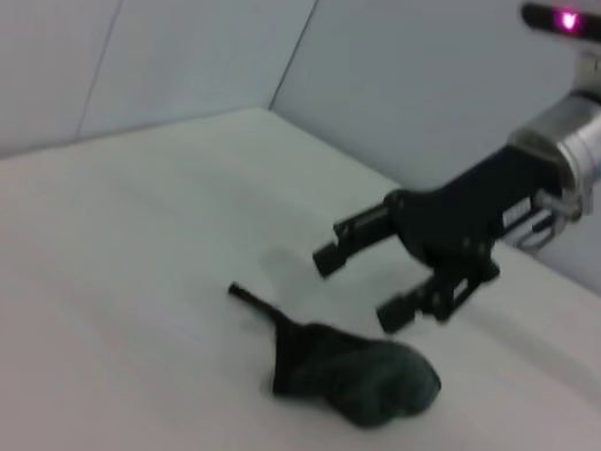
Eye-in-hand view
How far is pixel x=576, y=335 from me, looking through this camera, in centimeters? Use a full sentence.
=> Pixel x=576, y=335 has a depth from the camera of 70.5 cm.
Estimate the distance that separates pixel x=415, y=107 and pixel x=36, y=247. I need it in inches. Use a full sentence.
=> In the real scene, pixel x=415, y=107 and pixel x=36, y=247 are separated by 21.3 in, point to point.
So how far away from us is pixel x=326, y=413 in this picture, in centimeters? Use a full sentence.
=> Seen from the camera, pixel x=326, y=413 lies at a depth of 43.4 cm.
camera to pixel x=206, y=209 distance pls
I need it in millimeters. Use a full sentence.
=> From the viewpoint of this photo, pixel x=206, y=209 is 599 mm away.
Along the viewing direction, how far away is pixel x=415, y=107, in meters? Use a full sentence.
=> Pixel x=415, y=107 is at a depth of 0.862 m.
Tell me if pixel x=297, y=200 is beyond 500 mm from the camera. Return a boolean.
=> True
